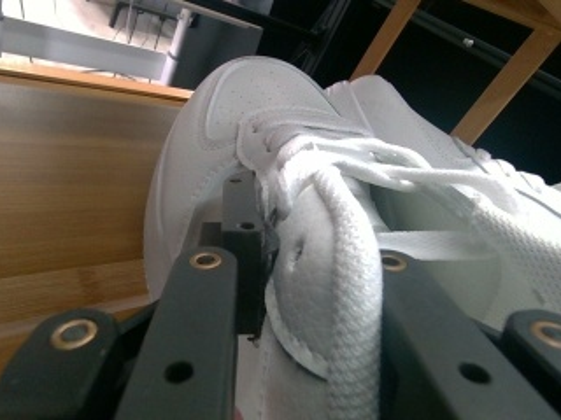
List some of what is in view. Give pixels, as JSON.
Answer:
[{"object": "thick lace", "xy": [346, 263]}]

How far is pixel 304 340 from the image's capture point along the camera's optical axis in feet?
0.241

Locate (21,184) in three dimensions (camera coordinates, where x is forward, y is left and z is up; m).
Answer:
(0.187, 0.135, 0.013)

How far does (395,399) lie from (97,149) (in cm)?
23.3

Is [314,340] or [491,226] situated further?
[491,226]

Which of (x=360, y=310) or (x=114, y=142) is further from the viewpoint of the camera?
(x=114, y=142)

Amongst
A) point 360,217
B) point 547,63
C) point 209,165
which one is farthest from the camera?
point 547,63

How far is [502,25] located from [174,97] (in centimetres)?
108.1

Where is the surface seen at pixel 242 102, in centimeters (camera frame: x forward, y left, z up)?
(17.5, 1.8, 5.0)

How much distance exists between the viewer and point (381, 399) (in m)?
0.067

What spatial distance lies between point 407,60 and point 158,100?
44.64 inches

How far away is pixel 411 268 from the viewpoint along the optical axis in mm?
78

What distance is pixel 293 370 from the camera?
73 mm

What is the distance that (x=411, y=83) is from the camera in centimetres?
125.5

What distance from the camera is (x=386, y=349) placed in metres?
0.066

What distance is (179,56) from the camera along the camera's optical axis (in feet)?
5.948

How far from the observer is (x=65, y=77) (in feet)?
0.920
